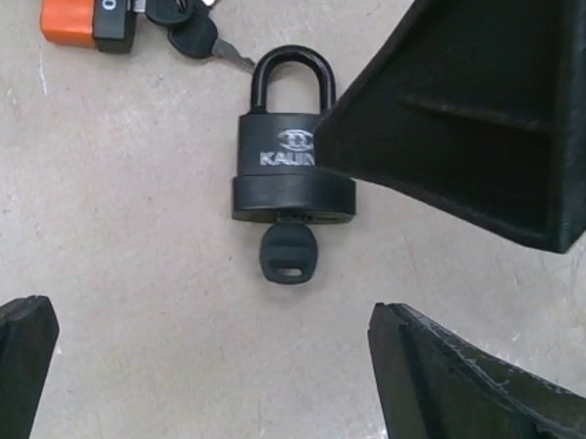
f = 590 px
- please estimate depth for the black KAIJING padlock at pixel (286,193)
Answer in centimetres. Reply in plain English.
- Depth: 26.2 cm.
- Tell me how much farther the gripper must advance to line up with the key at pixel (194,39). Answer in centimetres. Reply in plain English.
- 17.8 cm more.
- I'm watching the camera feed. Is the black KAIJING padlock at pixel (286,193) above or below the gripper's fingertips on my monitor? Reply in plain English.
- In the photo, the black KAIJING padlock at pixel (286,193) is above the gripper's fingertips.
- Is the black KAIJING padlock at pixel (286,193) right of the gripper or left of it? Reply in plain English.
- From what I can see, right.
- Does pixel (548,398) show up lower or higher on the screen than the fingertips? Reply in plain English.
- In the shot, pixel (548,398) appears lower than the fingertips.
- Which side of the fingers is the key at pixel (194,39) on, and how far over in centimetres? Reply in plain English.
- I'd say 1.5 cm left.
